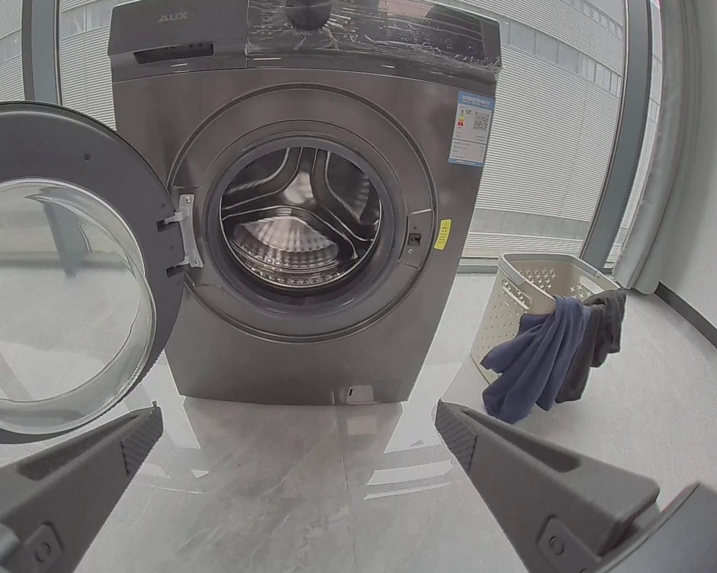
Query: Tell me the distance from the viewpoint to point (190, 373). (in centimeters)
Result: 58.9 centimeters
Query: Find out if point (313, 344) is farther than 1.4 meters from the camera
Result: no
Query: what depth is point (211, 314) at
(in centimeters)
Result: 50.9 centimeters
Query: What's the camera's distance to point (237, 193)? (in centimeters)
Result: 65.4 centimeters
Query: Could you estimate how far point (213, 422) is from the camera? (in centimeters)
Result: 61.6 centimeters
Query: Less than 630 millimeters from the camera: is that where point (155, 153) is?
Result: yes
